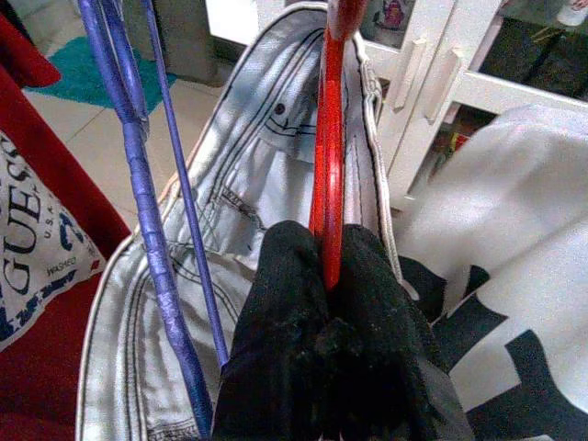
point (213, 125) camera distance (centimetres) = 21
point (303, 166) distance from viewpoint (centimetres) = 24
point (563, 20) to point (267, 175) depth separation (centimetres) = 34
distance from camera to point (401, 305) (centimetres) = 7
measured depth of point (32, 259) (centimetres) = 33
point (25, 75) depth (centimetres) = 40
